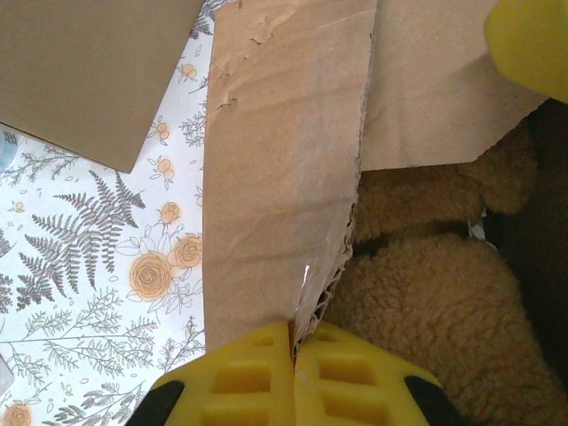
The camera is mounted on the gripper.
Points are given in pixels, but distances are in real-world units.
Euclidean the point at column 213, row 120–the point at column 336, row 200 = 7 cm
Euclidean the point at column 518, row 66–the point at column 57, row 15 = 24 cm
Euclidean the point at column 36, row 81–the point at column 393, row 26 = 21 cm
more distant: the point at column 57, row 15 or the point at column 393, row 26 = the point at column 57, row 15
